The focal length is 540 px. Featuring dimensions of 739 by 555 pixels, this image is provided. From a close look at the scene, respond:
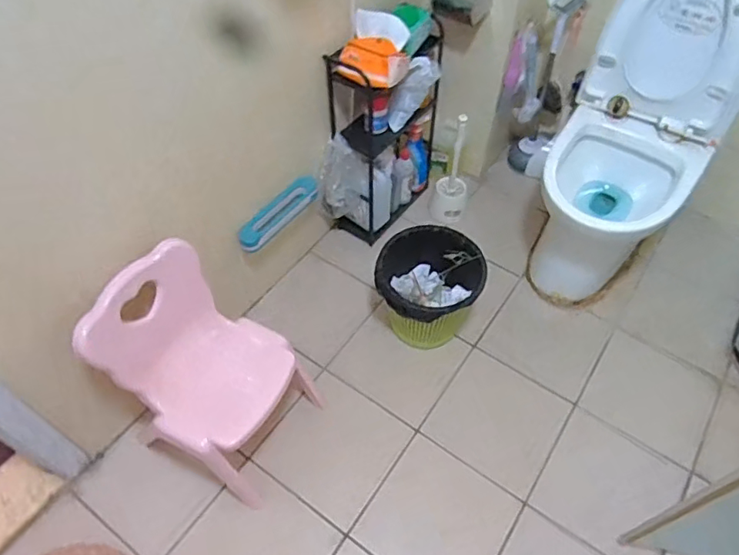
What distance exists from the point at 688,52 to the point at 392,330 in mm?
1054

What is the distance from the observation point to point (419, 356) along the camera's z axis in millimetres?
1544

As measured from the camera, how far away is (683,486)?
52.06 inches

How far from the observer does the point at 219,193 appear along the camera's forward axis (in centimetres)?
133.6

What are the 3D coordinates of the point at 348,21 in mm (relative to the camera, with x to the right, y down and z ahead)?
(-54, -656, 1388)

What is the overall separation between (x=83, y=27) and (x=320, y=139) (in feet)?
2.282

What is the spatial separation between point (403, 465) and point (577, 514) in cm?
43.4

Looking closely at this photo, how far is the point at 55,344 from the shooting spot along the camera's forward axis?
1072mm

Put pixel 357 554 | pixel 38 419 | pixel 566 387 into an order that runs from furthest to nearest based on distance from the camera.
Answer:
1. pixel 566 387
2. pixel 357 554
3. pixel 38 419

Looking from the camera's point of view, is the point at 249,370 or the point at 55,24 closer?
the point at 55,24

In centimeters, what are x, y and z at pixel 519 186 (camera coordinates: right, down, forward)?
(50.6, -30.8, 182.9)

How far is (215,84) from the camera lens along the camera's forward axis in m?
1.217

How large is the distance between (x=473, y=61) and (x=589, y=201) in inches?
21.73

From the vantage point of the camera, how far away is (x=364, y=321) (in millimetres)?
1557

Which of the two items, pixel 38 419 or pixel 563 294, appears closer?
pixel 38 419

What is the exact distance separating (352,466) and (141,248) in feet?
2.349

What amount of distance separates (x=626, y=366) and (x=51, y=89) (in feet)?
4.949

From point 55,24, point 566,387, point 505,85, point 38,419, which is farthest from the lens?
point 505,85

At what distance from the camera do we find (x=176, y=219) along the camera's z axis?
124.0 centimetres

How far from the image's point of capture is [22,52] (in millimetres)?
842

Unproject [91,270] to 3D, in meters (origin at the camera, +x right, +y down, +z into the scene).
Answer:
(-0.560, -0.015, 1.090)

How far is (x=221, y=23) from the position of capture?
1172 mm
